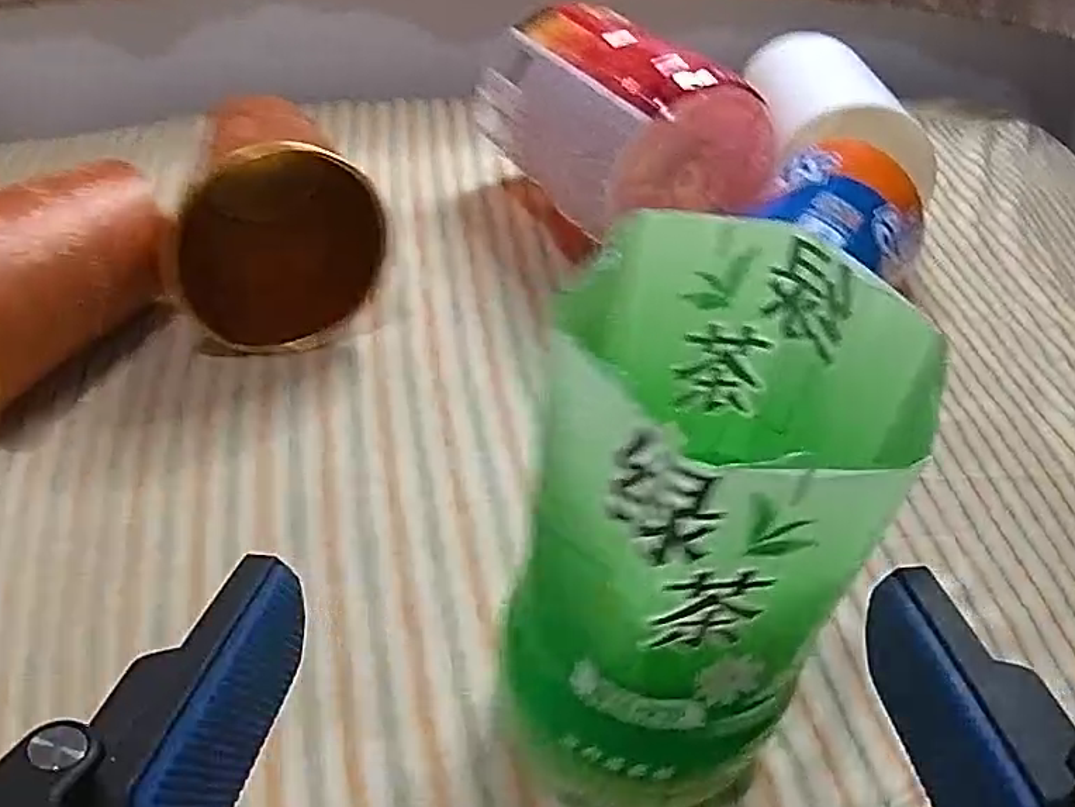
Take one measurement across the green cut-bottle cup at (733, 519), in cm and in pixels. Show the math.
True size ~ 5.3 cm
Opposite edges: (535, 487), (881, 543)
Size in pixels = sqrt((881 - 535)**2 + (543 - 487)**2) = 351 px
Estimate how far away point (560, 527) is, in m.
0.13
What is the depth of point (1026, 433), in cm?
29.5
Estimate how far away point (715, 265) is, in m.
0.15
